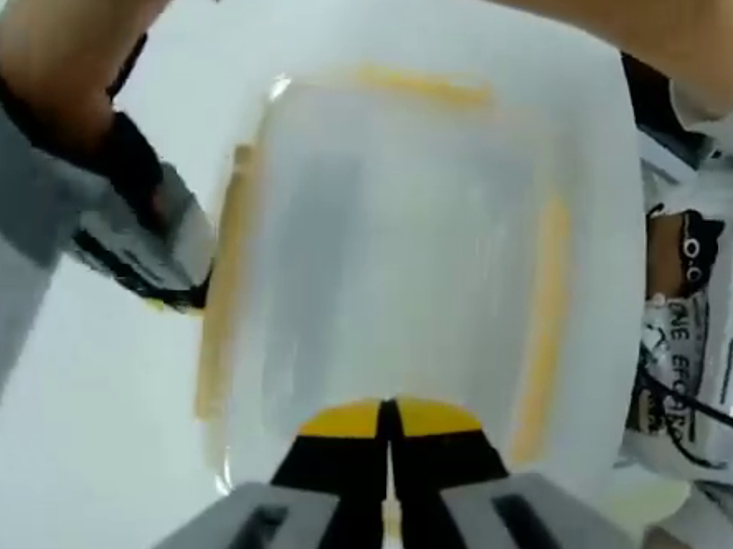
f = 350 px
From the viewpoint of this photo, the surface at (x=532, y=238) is 0.21m away.
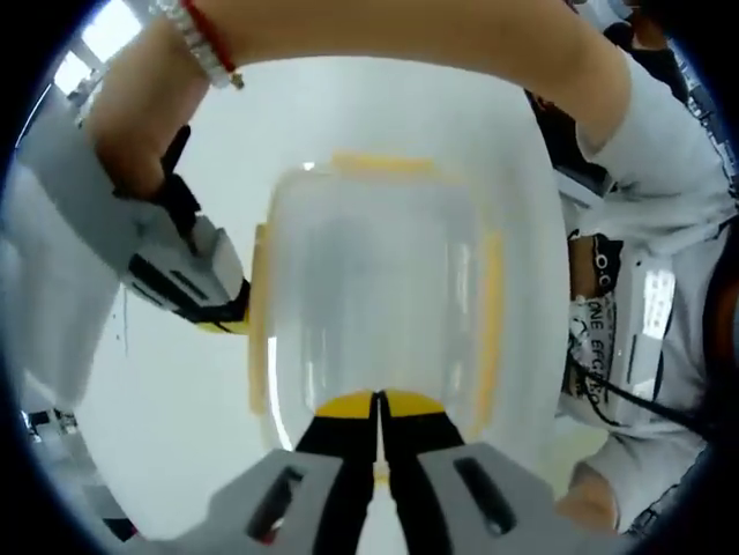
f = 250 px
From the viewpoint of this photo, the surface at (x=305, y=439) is 0.06m away.
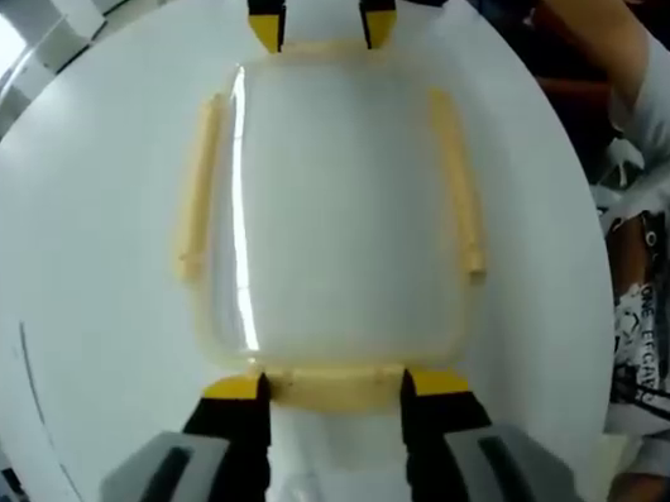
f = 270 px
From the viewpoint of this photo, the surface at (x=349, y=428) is 0.11m away.
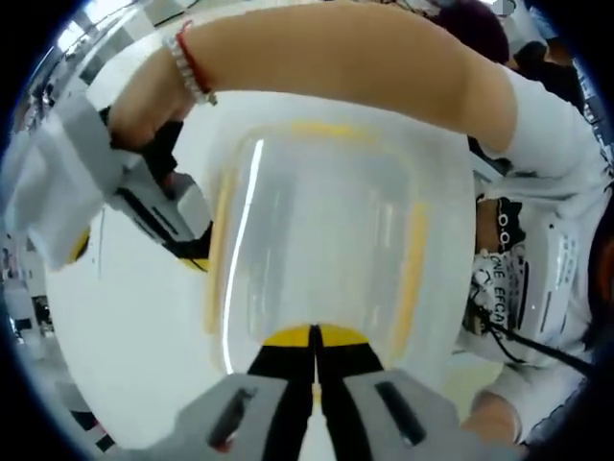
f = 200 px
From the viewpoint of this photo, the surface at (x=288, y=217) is 0.20m away.
